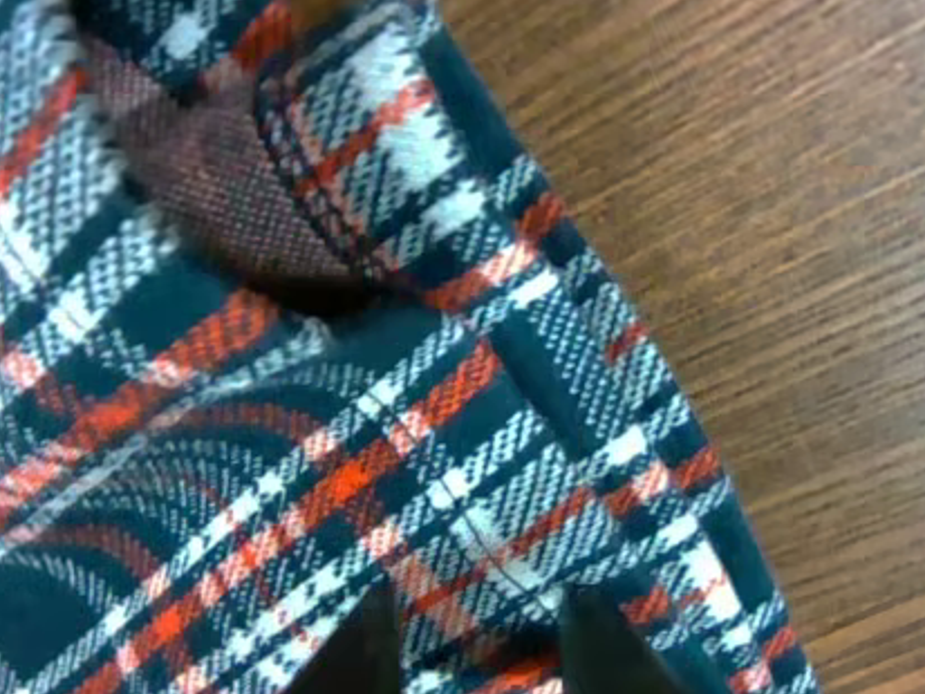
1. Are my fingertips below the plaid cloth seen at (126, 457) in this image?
Yes.
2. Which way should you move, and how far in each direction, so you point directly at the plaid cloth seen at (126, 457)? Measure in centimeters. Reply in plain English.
5.5 centimeters to the left and 1.3 centimeters up, roughly.
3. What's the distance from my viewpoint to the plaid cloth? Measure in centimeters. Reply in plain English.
Looks like 10.7 centimeters.
